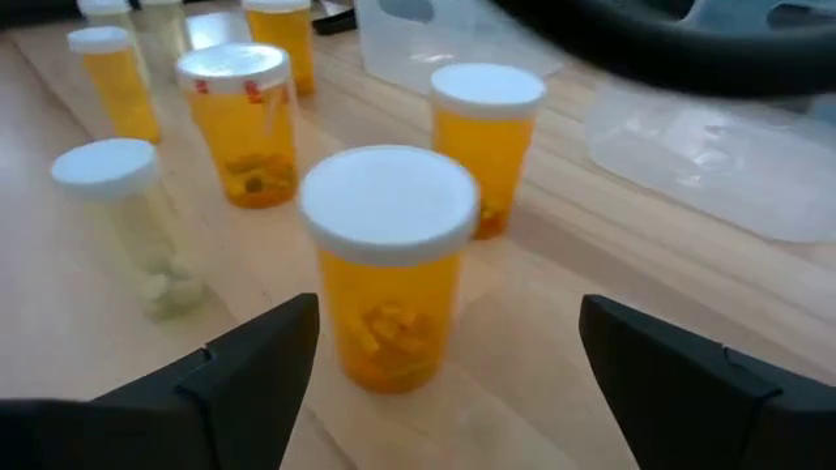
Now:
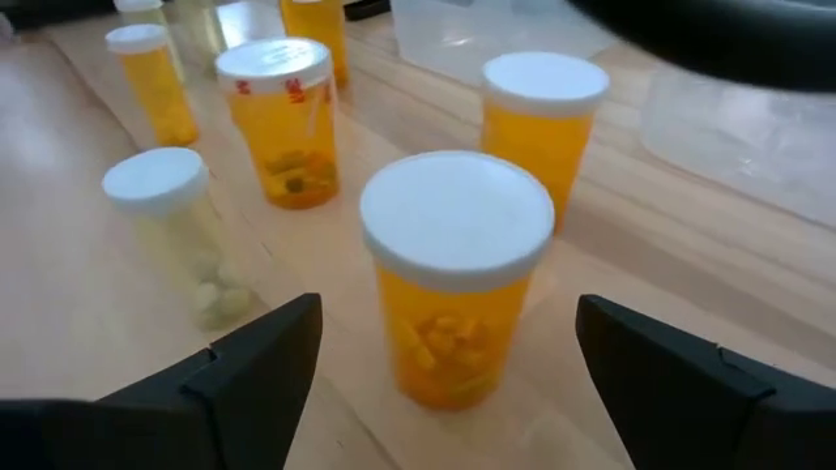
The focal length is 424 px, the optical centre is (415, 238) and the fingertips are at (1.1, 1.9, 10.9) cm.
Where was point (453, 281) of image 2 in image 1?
[385, 255]
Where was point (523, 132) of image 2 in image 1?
[467, 134]
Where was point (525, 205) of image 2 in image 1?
[450, 189]
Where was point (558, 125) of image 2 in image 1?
[500, 129]
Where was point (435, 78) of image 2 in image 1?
[399, 92]
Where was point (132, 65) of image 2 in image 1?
[94, 66]
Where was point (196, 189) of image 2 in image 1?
[148, 177]
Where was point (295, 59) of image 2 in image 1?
[255, 62]
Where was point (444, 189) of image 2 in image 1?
[381, 177]
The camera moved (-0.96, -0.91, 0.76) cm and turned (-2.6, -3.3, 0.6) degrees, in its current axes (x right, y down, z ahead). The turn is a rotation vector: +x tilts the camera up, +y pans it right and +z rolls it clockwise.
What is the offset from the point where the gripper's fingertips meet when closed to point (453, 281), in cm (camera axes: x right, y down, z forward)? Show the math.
Same point in image 1: (385, 255)
Lens distortion: small
With the camera's turn undone = (385, 255) rotated by (2.6, 3.3, -0.6) degrees = (410, 236)
Parallax in y = 236 − 281 = -45 px
Pixels from centre = 236 − 238 = -2 px
Depth = (focal length × move down − pixels from centre × move ahead) / parallax = (424 × (-0.91) − (-2) × 0.76) / (-45) = (-385.84 − (-1.52)) / (-45) = -384.32 / (-45) = 8.5 cm
Right of the camera = (x − centre x) × depth / focal length = (453 − 415) × 8.5 / 424 = 0.8 cm
Down from the camera = (y − centre y) × depth / focal length = (281 − 238) × 8.5 / 424 = 0.9 cm
From the fingertips = (right, down, depth) − fingertips = (0.8, 0.9, 8.5) − (1.1, 1.9, 10.9) = (-0.3, -1.0, -2.4) cm
Would the fingertips close on that exact spot? maybe
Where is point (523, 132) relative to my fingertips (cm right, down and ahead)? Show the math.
Same point in image 1: (467, 134)
Lens distortion: small
With the camera's turn undone = (467, 134) rotated by (2.6, 3.3, -0.6) degrees = (492, 112)
Parallax in x = 492 − 523 = -31 px
Pixels from centre = 492 − 415 = 77 px
Depth = (focal length × move right − pixels from centre × move ahead) / parallax = (424 × (-0.96) − 77 × 0.76) / (-31) = (-407.04 − 58.52) / (-31) = -465.56 / (-31) = 15.0 cm
Right of the camera = (x − centre x) × depth / focal length = (523 − 415) × 15.0 / 424 = 3.8 cm
Down from the camera = (y − centre y) × depth / focal length = (132 − 238) × 15.0 / 424 = -3.8 cm
From the fingertips = (right, down, depth) − fingertips = (3.8, -3.8, 15.0) − (1.1, 1.9, 10.9) = (2.7, -5.7, 4.1) cm
Would the fingertips close on that exact spot? no
